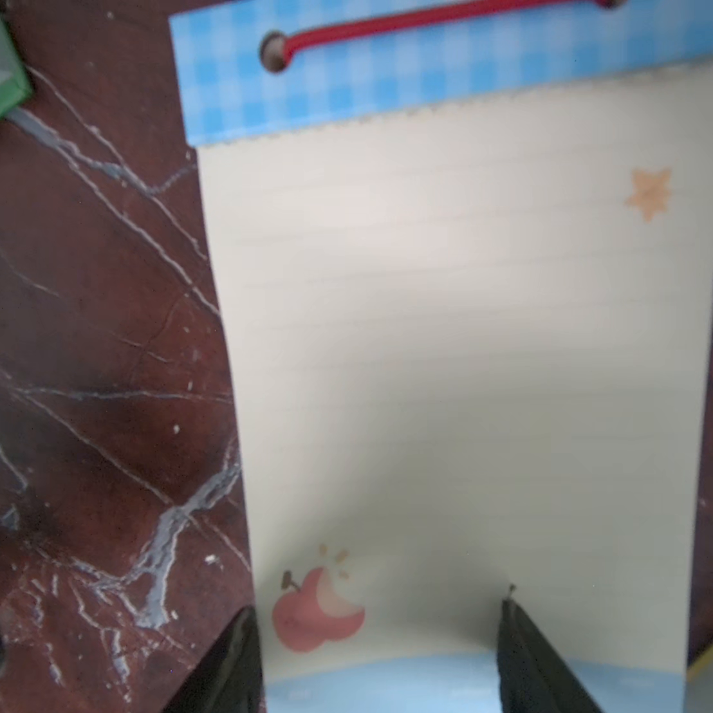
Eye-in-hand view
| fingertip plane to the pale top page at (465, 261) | 0.7 in |
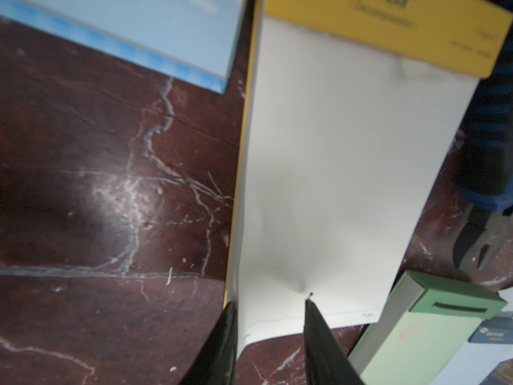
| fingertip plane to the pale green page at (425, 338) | 1.2 in |
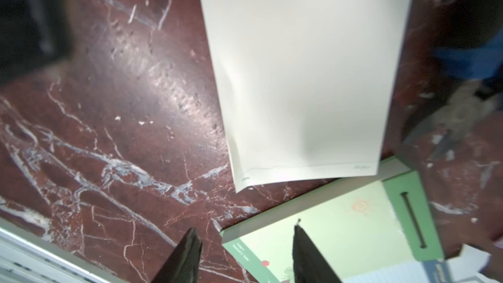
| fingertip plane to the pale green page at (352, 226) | 1.4 in |
